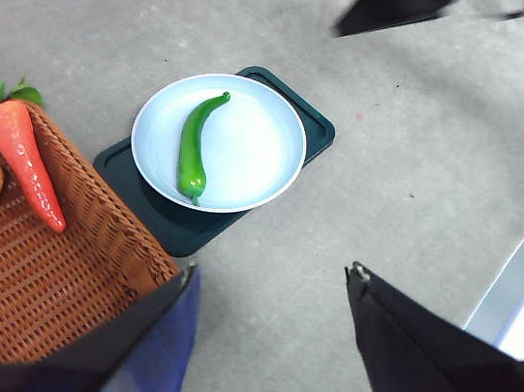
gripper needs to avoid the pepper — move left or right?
Right

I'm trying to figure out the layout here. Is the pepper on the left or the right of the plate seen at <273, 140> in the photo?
Left

